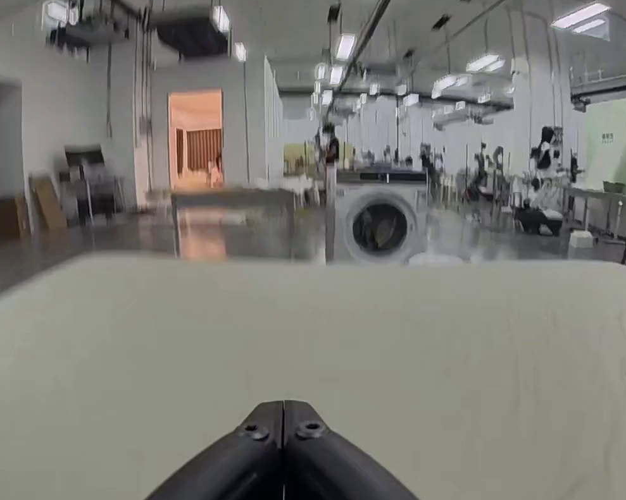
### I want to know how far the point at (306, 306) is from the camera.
0.747 m

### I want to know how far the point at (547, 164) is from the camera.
4.385 m

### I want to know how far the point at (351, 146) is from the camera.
8.068 m

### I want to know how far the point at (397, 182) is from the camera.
2.149 m

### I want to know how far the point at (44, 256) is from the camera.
3.147 m

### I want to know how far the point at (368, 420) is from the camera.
0.404 m

